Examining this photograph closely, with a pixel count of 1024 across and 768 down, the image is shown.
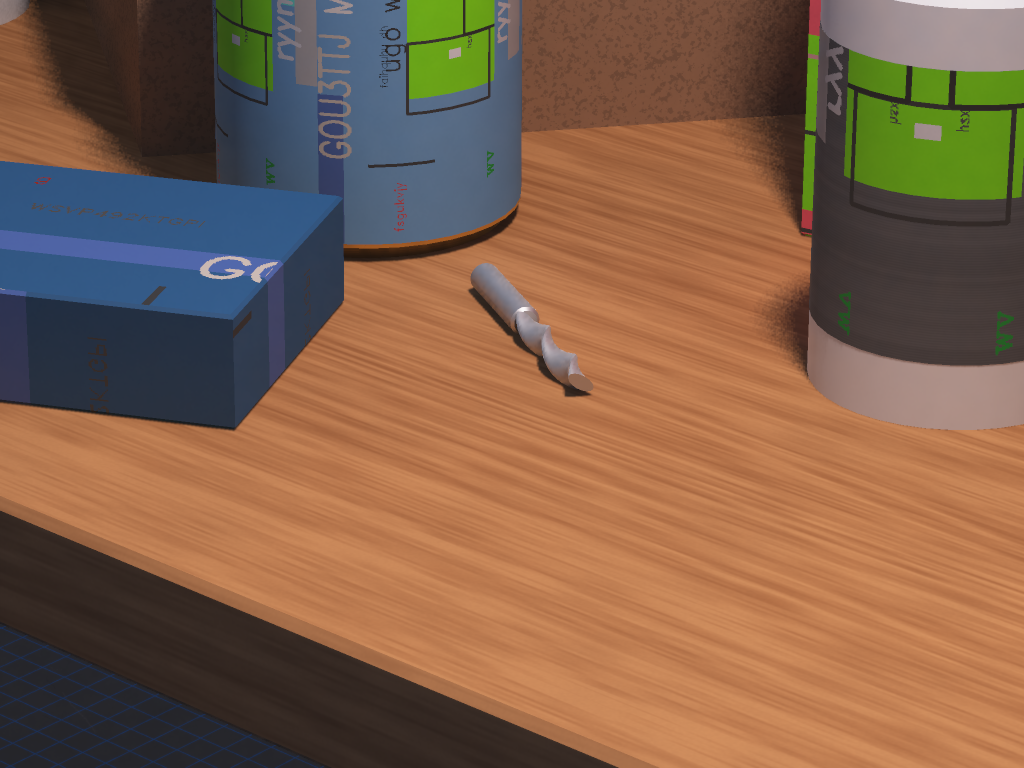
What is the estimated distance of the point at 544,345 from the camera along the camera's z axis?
876 millimetres

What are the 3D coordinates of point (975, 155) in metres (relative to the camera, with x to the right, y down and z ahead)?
(0.096, -0.047, 0.825)

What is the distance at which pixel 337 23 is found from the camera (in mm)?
913

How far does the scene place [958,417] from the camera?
0.848 meters

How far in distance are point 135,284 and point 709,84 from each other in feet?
0.745

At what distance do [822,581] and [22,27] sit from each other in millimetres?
399

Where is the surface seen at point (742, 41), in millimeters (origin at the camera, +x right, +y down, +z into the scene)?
(60, -89, 1025)

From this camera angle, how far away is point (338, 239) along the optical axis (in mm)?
904

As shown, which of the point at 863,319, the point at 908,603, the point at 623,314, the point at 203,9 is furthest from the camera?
the point at 203,9

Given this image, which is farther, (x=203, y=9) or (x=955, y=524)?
(x=203, y=9)

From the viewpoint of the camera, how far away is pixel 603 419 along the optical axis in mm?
853

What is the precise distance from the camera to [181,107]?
1.000 metres

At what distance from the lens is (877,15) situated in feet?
2.694

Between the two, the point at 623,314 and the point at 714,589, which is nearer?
the point at 714,589

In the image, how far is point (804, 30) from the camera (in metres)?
1.028

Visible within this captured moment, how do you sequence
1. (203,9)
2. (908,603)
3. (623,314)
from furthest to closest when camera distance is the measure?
1. (203,9)
2. (623,314)
3. (908,603)

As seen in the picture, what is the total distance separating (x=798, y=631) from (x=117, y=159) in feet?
0.999

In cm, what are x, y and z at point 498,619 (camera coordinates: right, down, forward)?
(-0.3, 4.5, 76.5)

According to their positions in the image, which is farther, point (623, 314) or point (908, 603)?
point (623, 314)

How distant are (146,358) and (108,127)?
190mm

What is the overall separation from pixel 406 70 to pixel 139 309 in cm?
11.0

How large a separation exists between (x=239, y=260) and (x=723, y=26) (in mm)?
205

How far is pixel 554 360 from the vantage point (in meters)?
0.872
